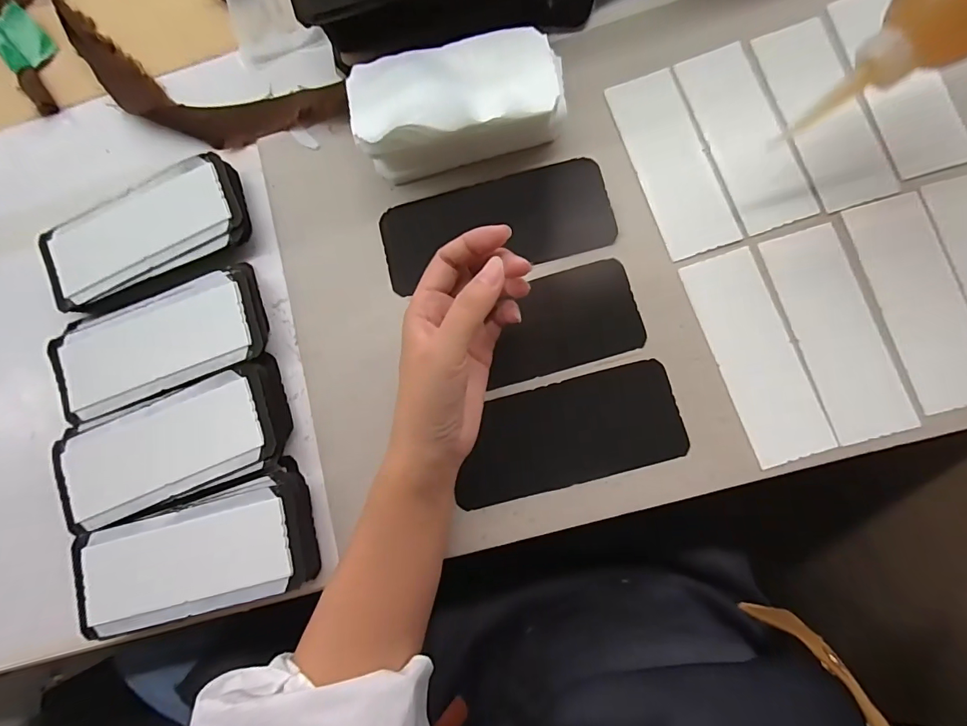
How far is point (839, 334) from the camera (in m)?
0.30
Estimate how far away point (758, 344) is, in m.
0.31
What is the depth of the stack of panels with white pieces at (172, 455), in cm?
33.5
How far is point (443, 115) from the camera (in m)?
0.30
